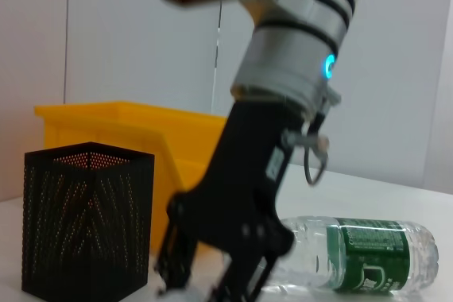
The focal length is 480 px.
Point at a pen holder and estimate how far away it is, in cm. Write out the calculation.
Location: (88, 218)
Edge pixels: (23, 225), (150, 228)
Size in the image = sqrt((150 - 23)^2 + (228 - 225)^2) = 127 px
Real size: about 9.6 cm
Depth = focal length * real size / size in the image = 480 * 9.6 / 127 = 36.3 cm
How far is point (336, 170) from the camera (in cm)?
88.0
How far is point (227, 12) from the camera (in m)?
0.95
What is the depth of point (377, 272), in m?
0.39
